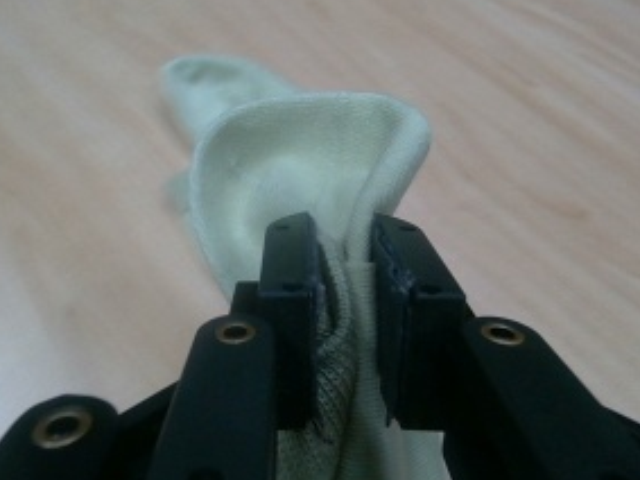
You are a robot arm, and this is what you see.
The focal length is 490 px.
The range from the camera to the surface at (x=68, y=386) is 7.4 inches.
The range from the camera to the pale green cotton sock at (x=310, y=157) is 5.0 inches.
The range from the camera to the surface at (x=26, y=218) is 8.7 inches.
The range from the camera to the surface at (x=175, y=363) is 7.8 inches.
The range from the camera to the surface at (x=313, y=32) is 12.2 inches.
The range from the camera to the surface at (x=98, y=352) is 7.7 inches.
